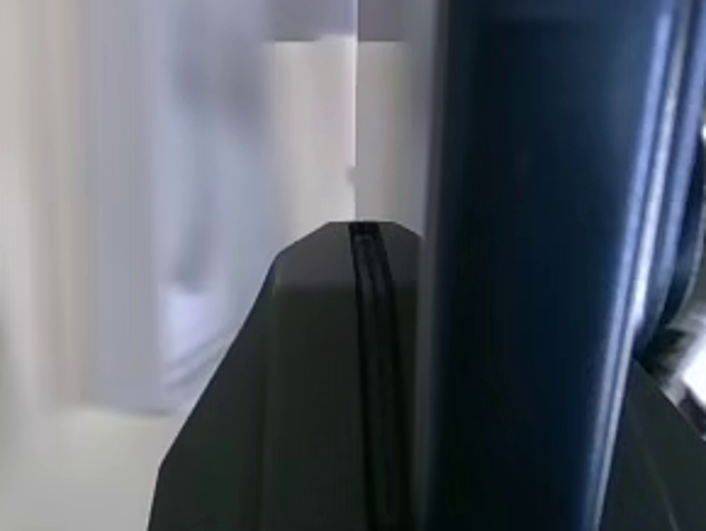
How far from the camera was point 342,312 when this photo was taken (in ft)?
0.239

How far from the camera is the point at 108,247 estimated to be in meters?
0.230

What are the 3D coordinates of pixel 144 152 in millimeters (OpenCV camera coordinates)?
(-53, -29, 242)

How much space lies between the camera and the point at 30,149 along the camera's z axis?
198 millimetres

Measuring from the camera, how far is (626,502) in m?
0.066

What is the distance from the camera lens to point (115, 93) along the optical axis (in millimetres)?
228

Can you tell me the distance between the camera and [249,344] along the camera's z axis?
71 millimetres

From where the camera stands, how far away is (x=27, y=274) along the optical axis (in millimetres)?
200

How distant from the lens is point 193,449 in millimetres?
66

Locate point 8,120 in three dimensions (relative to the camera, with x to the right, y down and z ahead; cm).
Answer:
(-6.9, -2.9, 19.0)

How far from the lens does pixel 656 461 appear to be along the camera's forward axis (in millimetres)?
70
